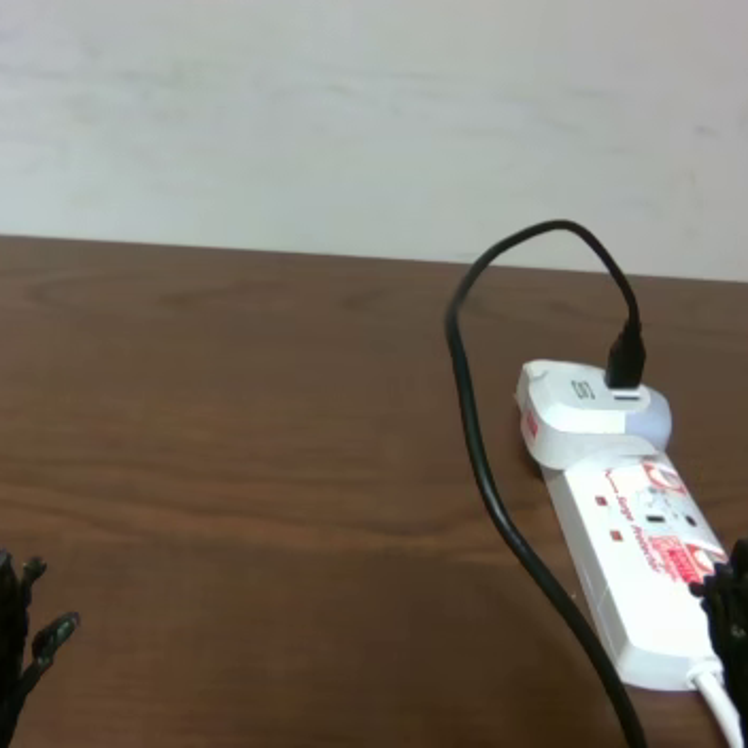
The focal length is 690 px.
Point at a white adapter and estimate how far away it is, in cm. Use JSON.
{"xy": [644, 545], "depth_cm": 30.9}
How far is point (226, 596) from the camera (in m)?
0.300
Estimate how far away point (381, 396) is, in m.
0.440
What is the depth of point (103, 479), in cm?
35.8
